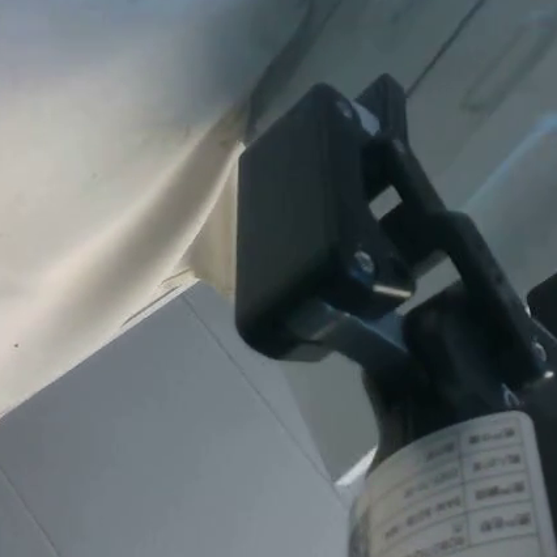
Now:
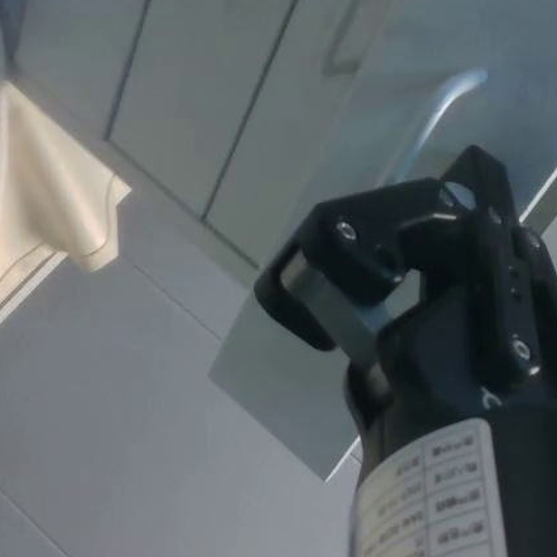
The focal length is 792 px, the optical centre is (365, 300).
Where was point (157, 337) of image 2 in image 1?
[188, 368]
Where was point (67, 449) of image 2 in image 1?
[82, 457]
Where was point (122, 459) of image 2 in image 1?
[132, 477]
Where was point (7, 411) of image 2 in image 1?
[31, 410]
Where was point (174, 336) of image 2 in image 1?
[205, 370]
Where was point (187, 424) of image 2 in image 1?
[201, 455]
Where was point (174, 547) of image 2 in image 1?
out of view
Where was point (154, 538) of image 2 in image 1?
out of view
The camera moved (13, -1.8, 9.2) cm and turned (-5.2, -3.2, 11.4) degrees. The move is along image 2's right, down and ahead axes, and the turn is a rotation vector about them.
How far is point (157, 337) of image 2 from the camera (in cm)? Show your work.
Same point in image 1: (188, 368)
Lens distortion: small
Without the rotation = (188, 368) rotated by (5.2, 3.2, -11.4) degrees = (244, 325)
Shift in x = 244 - 157 = 87 px
Pixels from centre = 244 - 365 = -121 px
Depth = (focal length * move right - pixels from centre * move ahead) / shift = (792 * 13 - (-121) * 9.2) / 87 = (10296 - (-1113.2)) / 87 = 11409.2 / 87 = 131.1 cm
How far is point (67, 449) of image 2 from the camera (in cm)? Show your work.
Same point in image 1: (82, 457)
Lens distortion: small
Without the rotation = (82, 457) rotated by (5.2, 3.2, -11.4) degrees = (163, 428)
Shift in x = 163 - 67 = 96 px
Pixels from centre = 163 - 365 = -202 px
Depth = (focal length * move right - pixels from centre * move ahead) / shift = (792 * 13 - (-202) * 9.2) / 96 = (10296 - (-1858.4)) / 96 = 12154.4 / 96 = 126.6 cm
